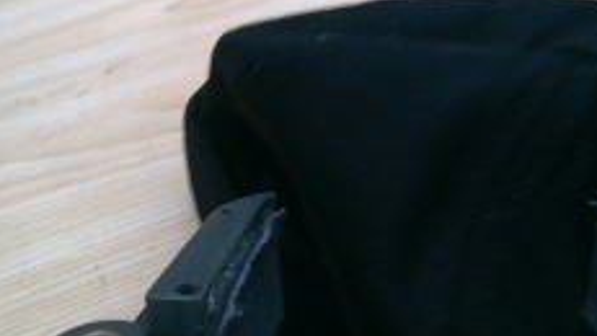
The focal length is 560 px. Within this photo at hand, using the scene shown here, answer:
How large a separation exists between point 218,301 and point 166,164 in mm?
156

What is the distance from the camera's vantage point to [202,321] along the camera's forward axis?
0.226 ft

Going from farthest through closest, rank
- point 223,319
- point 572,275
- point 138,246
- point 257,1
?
point 257,1, point 138,246, point 572,275, point 223,319

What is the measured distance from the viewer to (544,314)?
0.348ft

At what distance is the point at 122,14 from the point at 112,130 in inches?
2.72

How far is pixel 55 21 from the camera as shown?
0.917 feet

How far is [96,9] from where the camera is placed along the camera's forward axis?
0.281m

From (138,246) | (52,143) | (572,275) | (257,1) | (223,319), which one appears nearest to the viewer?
(223,319)

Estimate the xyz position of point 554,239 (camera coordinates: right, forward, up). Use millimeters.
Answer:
(54, 112, -15)

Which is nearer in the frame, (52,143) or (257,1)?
(52,143)

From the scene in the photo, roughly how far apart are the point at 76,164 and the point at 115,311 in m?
0.066

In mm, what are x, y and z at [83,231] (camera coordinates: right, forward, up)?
(-76, 212, -23)

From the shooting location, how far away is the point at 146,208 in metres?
0.213

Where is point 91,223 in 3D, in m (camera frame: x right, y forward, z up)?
(-0.073, 0.213, -0.020)

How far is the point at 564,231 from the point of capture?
0.367ft

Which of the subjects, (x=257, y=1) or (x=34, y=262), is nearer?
(x=34, y=262)

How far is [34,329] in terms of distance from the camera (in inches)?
7.59

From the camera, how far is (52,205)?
0.723 feet

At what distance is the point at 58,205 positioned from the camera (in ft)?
0.722

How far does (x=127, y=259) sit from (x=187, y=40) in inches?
4.19

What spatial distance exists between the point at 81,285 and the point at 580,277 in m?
0.160

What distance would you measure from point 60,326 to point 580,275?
162 mm
